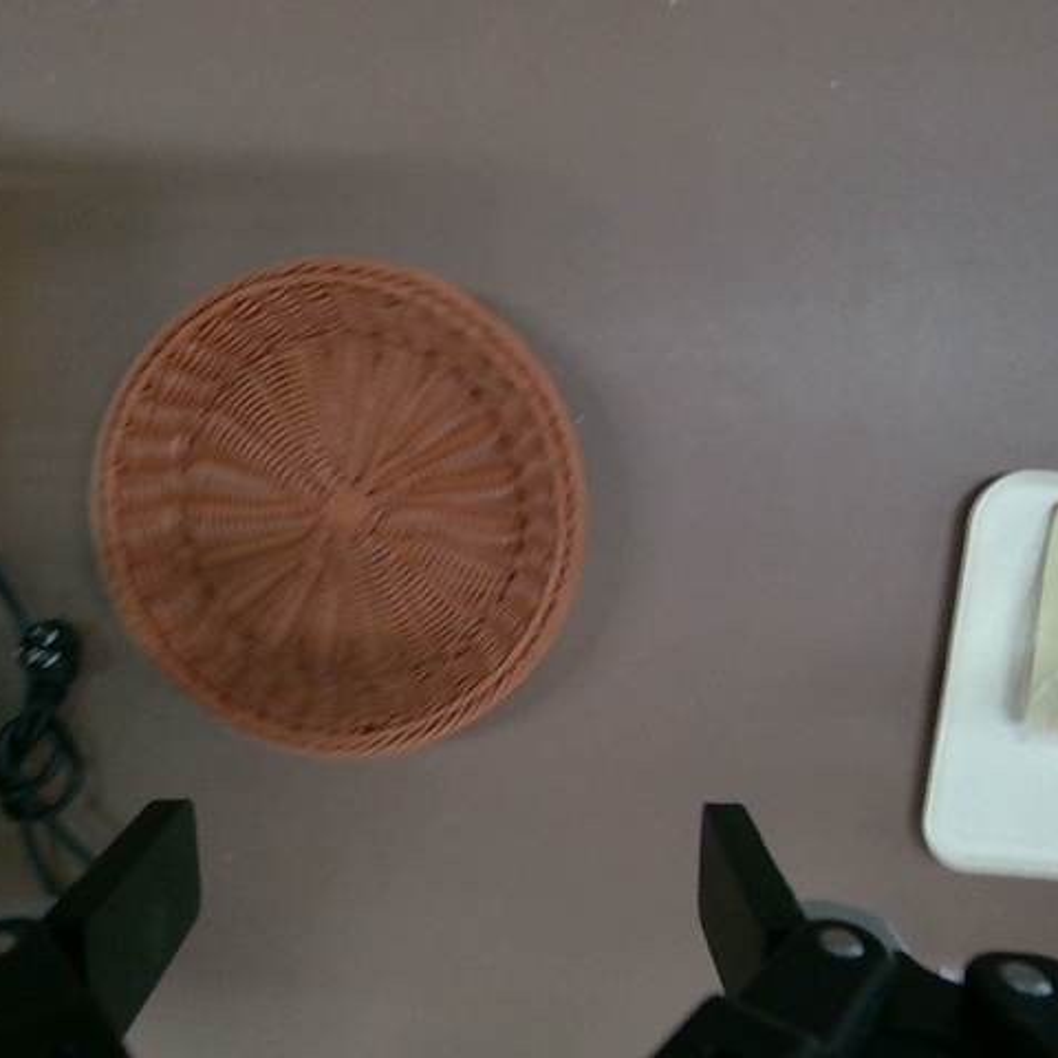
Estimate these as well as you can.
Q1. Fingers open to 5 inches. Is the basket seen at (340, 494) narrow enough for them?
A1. Nope.

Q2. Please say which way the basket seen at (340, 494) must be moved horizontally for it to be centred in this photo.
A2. Right.

